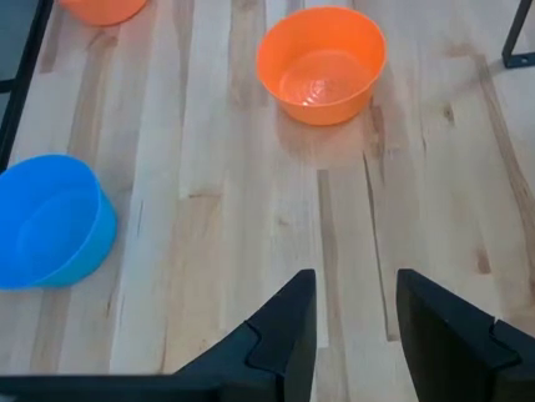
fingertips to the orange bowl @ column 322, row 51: 36.0 cm
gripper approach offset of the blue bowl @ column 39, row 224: 25.3 cm
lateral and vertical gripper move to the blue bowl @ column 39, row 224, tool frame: left by 27.9 cm; down by 7.7 cm
